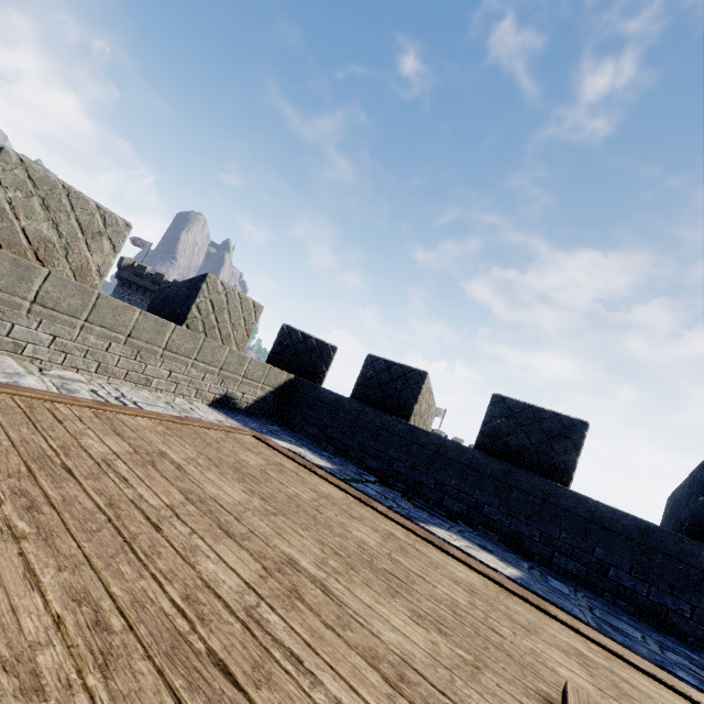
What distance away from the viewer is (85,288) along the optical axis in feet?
13.7

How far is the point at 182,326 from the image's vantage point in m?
5.55

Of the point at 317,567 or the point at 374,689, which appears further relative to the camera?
the point at 317,567

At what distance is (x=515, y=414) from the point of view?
17.9 ft

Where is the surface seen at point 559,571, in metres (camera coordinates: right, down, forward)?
(2.60, 2.75, 4.41)

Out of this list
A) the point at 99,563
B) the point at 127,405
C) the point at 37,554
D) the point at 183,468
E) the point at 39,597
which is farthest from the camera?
the point at 127,405

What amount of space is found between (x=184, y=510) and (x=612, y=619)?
13.6 ft

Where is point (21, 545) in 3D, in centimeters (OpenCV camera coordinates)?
(-126, 74, 135)

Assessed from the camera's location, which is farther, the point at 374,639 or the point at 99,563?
the point at 374,639

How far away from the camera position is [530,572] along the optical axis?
391 centimetres

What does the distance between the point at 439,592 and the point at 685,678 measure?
86.1 inches

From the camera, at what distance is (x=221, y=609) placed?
142cm

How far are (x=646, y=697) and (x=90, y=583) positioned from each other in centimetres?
317

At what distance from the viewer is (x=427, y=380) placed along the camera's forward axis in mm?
6391

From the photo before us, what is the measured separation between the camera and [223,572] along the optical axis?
167 cm

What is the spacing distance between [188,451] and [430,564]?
7.56 feet

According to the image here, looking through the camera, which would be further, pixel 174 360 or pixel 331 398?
pixel 331 398

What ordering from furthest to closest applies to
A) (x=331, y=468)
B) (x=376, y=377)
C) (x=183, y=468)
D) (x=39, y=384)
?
1. (x=376, y=377)
2. (x=331, y=468)
3. (x=39, y=384)
4. (x=183, y=468)

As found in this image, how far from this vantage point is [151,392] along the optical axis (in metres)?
5.06

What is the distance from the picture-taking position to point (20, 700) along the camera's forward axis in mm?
854

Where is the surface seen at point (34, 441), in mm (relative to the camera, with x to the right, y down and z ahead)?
(-1956, 553, 2170)

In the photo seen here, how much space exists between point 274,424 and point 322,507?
393 cm

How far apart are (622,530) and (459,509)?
193 cm
